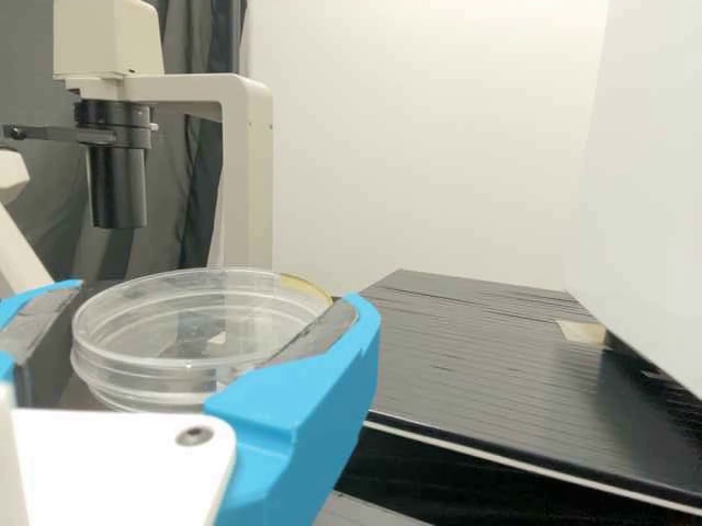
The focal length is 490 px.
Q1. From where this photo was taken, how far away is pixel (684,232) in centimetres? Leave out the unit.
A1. 33

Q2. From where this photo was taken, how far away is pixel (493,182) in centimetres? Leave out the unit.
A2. 106

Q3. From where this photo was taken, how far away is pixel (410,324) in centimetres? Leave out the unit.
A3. 53

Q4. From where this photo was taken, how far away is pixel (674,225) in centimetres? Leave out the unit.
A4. 34

